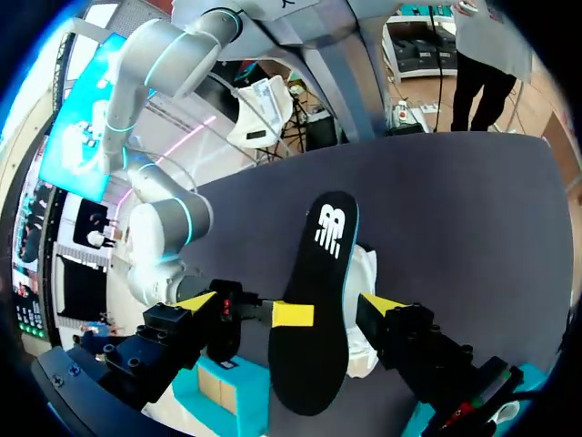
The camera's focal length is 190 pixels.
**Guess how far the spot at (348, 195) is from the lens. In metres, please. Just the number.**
0.208

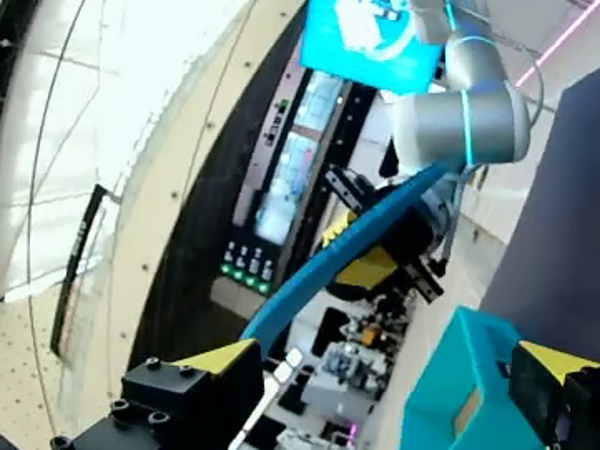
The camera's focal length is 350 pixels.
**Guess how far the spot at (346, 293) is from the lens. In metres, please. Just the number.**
0.314

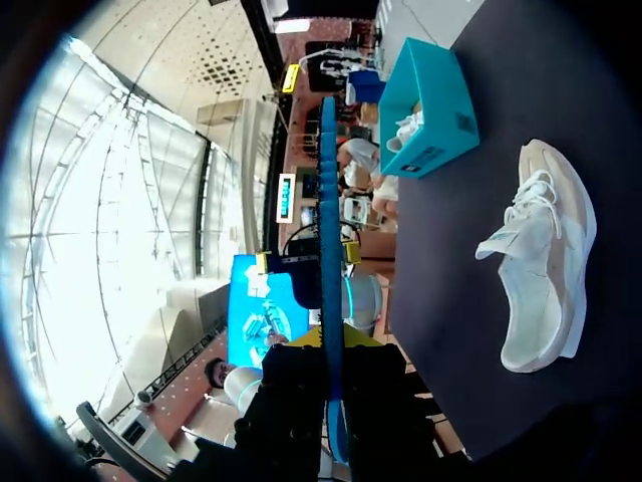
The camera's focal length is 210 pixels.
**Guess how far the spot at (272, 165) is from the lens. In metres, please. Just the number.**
7.079

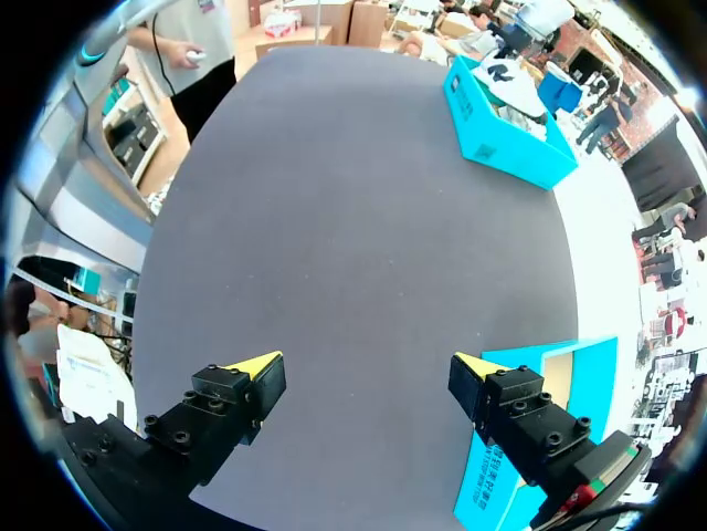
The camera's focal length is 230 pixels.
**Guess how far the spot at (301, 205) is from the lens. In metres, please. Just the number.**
0.367

